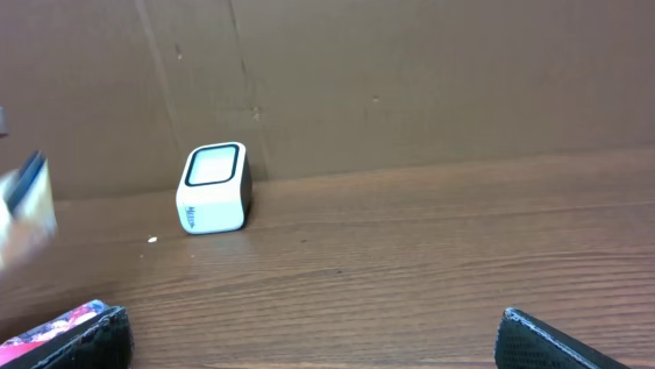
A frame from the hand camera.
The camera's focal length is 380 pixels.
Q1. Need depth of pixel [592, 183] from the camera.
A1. Roughly 0.505 metres.

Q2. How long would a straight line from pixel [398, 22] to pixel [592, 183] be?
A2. Roughly 0.338 metres.

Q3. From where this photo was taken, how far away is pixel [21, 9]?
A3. Roughly 0.575 metres.

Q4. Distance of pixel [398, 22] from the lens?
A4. Roughly 0.544 metres.

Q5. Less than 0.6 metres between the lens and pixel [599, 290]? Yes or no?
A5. Yes.

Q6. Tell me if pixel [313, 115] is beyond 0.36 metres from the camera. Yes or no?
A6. Yes.

